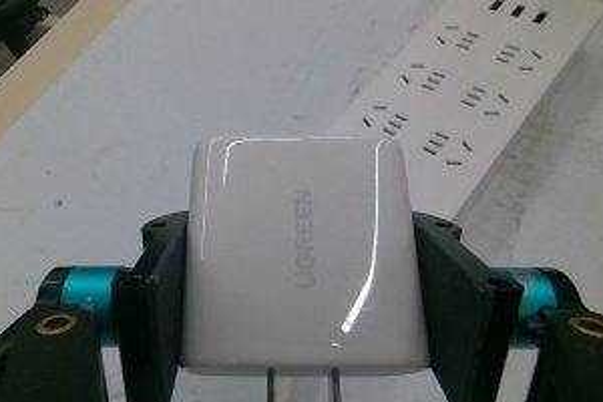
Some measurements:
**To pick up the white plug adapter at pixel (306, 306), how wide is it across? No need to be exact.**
5 cm

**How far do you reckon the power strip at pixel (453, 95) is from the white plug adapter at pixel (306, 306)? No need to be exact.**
22 cm

